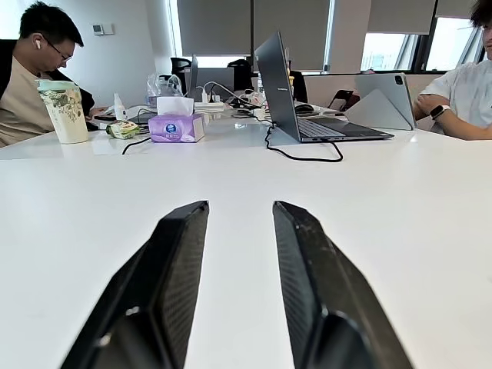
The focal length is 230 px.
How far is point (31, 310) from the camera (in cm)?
16.9
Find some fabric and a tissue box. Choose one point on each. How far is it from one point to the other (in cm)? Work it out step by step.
Fabric: pixel (465, 84), depth ≈ 85.6 cm
Tissue box: pixel (167, 128), depth ≈ 60.0 cm
Difference across the image ≈ 104.7 cm
Depth difference = 85.6 − 60.0 = 25.6 cm
Straight-line distance = √(difference across the image² + depth difference²) = √(104.7² + 25.6²) = 107.8 cm
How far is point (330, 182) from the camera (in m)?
0.378
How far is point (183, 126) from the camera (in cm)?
59.6
